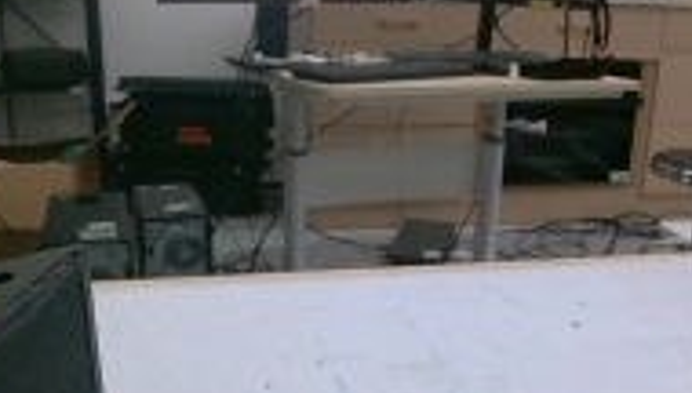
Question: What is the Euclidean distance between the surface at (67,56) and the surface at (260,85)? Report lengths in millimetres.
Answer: 678

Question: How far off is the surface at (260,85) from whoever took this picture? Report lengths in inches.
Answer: 110

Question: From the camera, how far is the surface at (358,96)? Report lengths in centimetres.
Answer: 151

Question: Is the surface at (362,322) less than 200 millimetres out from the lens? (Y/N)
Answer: N

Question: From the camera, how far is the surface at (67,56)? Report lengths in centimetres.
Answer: 281

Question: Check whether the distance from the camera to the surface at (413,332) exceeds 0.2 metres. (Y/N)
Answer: Y

